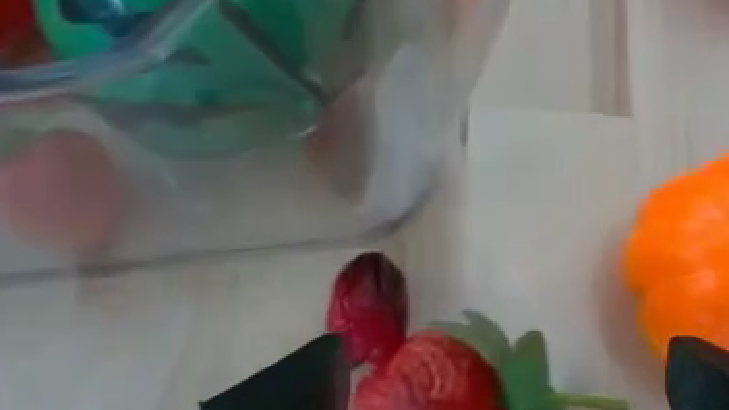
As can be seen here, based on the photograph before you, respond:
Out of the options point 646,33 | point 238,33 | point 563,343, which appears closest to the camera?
point 238,33

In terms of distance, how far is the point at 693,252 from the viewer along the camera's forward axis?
0.379 feet

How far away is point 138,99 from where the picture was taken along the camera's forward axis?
0.115 meters

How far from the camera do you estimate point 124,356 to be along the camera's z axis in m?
0.145

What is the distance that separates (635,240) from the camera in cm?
12.9

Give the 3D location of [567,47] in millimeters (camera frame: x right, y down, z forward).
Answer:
(56, -43, 169)

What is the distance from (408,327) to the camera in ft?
0.469

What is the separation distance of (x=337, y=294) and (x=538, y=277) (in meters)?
0.048

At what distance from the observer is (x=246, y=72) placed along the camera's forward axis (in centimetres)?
11.4

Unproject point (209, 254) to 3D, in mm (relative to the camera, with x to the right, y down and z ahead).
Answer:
(-35, 12, 152)

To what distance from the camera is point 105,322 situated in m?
0.148

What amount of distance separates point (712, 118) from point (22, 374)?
0.178 meters

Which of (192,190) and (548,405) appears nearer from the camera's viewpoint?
(548,405)

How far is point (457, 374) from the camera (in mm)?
113

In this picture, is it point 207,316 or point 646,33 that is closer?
point 207,316

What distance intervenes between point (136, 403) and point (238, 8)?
8.7 centimetres

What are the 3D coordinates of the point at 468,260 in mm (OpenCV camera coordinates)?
(25, 13, 148)

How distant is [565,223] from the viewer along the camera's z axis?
150mm

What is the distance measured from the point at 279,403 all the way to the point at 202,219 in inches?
3.36

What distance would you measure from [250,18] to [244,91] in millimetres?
13

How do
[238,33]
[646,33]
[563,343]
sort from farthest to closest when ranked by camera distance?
[646,33] > [563,343] > [238,33]

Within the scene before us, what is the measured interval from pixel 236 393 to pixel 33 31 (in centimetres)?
11.6
